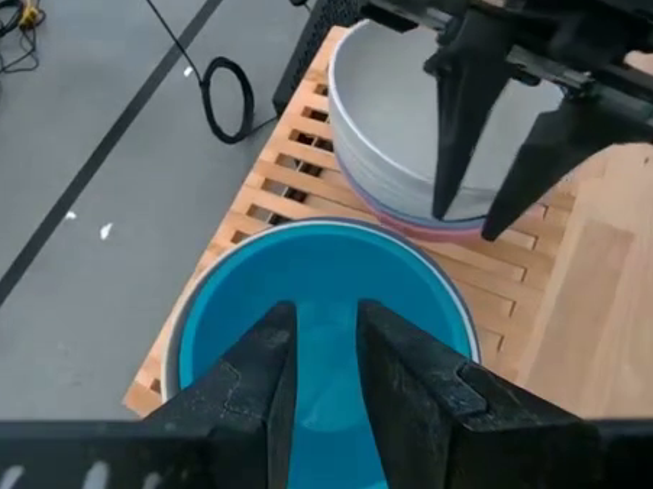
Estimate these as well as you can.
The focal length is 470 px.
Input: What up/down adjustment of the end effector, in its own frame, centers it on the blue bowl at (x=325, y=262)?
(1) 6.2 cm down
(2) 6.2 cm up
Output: 1
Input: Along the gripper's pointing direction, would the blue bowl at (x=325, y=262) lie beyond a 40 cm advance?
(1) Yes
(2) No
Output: 2
